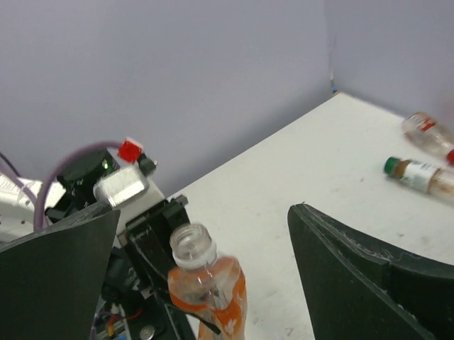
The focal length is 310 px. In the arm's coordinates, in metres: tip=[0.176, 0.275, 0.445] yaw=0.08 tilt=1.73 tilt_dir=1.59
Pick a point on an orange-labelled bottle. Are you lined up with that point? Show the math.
Orange-labelled bottle: at (206, 280)
Going straight down, the gripper lands: below the picture
Offset right in the picture ≈ -0.024 m
Offset up in the picture ≈ 0.004 m
Picture right, in the arm's axes = (cos(yaw), sin(yaw)) = (cos(0.08), sin(0.08)) = (0.997, 0.080)
Picture up, in the arm's axes = (-sin(yaw), cos(yaw)) = (-0.080, 0.997)
Move = offset right · picture right + offset up · picture up = -0.024 · (0.997, 0.080) + 0.004 · (-0.080, 0.997) = (-0.024, 0.002) m
Goal = tip + move = (0.176, 0.275) + (-0.024, 0.002) = (0.152, 0.277) m
Length of the move = √((-0.024)² + 0.002²) = 0.024 m
Lined up (within 0.02 m)? 0.024 ≥ 0.02, so no
